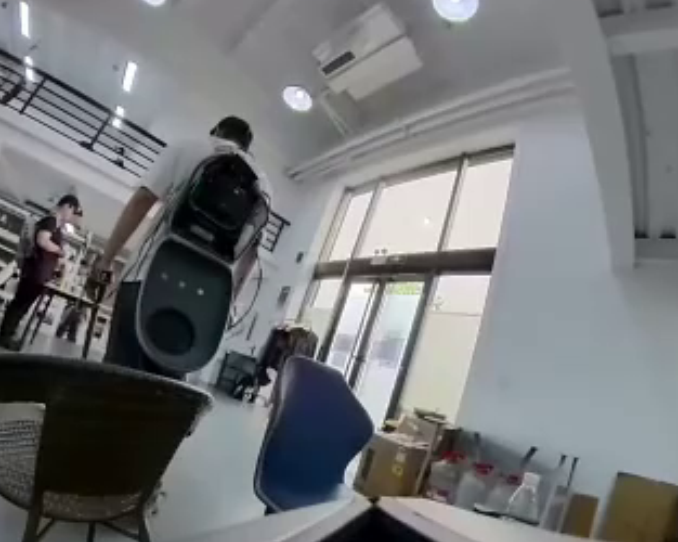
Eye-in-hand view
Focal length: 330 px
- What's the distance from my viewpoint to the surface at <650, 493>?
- 1.34 m
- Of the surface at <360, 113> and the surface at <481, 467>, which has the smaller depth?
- the surface at <481, 467>
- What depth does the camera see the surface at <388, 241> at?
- 4.98 m
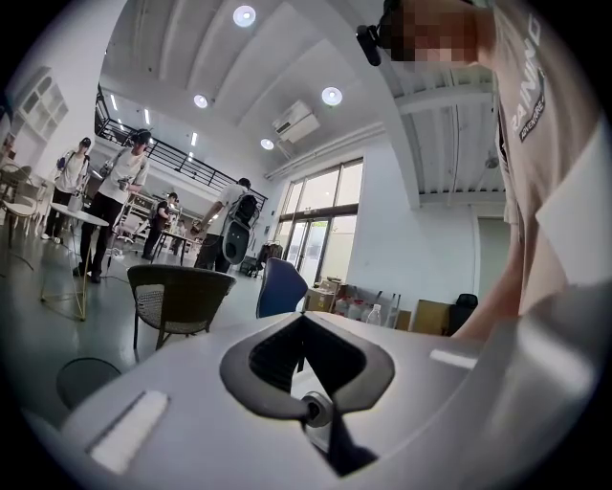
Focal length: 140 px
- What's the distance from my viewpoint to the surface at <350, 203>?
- 3.82 m
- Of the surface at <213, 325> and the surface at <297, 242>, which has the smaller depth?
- the surface at <213, 325>
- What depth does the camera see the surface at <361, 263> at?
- 2.83 m
